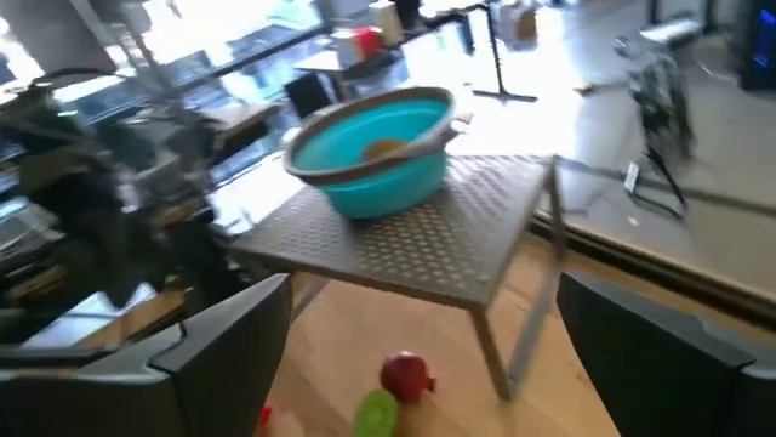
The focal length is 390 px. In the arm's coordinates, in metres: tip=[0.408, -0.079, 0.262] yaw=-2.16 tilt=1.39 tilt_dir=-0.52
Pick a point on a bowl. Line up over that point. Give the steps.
Bowl: pixel (372, 148)
Spot straight below the gripper: below the picture
Error right in the picture ≈ -0.066 m
Error up in the picture ≈ 0.329 m
Picture right, in the arm's axes = (cos(yaw), sin(yaw)) = (cos(-2.16), sin(-2.16)) = (-0.556, -0.831)
Picture up, in the arm's axes = (-sin(yaw), cos(yaw)) = (0.831, -0.556)
Move = error right · picture right + error up · picture up = -0.066 · (-0.556, -0.831) + 0.329 · (0.831, -0.556) = (0.310, -0.128) m
New position = tip + move = (0.408, -0.079) + (0.310, -0.128) = (0.718, -0.207) m
Distance to move = √(0.310² + (-0.128)²) = 0.335 m
Lined up before the move (within 0.02 m)? 0.335 ≥ 0.02, so no
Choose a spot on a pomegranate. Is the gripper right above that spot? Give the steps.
Pomegranate: pixel (406, 375)
Spot straight below the gripper: below the picture
Error right in the picture ≈ -0.086 m
Error up in the picture ≈ 0.150 m
Picture right, in the arm's axes = (cos(yaw), sin(yaw)) = (cos(-2.16), sin(-2.16)) = (-0.556, -0.831)
Picture up, in the arm's axes = (-sin(yaw), cos(yaw)) = (0.831, -0.556)
Move = error right · picture right + error up · picture up = -0.086 · (-0.556, -0.831) + 0.150 · (0.831, -0.556) = (0.172, -0.012) m
New position = tip + move = (0.408, -0.079) + (0.172, -0.012) = (0.580, -0.091) m
Distance to move = √(0.172² + (-0.012)²) = 0.172 m
Lined up (within 0.02 m)? 0.172 ≥ 0.02, so no
